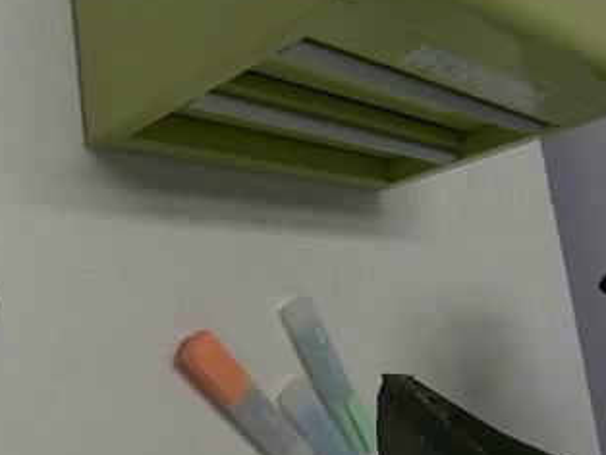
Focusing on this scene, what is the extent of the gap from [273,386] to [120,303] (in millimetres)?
123

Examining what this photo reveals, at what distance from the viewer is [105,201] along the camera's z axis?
40.9 cm

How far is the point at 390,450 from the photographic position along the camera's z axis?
0.138 metres

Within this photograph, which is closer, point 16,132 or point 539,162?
point 16,132

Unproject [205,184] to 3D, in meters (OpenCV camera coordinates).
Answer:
(-0.061, -0.026, 0.470)

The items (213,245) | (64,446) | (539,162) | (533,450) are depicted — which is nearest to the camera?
(533,450)

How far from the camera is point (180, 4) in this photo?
36.2cm

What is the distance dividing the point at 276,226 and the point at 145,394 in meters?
0.161

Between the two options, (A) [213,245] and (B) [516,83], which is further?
(A) [213,245]

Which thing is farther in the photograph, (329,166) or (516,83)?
(329,166)

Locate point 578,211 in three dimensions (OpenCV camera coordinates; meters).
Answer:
(0.298, -0.015, 0.889)

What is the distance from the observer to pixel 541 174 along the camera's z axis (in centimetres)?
85.1

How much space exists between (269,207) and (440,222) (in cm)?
21.4

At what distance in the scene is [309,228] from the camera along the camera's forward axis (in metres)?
0.537

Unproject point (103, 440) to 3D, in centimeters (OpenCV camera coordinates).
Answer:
(-10.2, 10.9, 37.0)

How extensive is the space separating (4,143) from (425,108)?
0.832 ft

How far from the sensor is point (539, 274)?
0.793 meters

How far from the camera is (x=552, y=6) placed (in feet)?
1.263

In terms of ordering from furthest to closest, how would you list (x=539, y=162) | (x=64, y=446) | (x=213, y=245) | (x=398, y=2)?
1. (x=539, y=162)
2. (x=213, y=245)
3. (x=64, y=446)
4. (x=398, y=2)

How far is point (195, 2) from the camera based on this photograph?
35.4 centimetres

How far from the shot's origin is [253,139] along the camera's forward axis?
486mm

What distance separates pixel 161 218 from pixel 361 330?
0.619 feet

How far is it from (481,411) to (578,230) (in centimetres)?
31.6
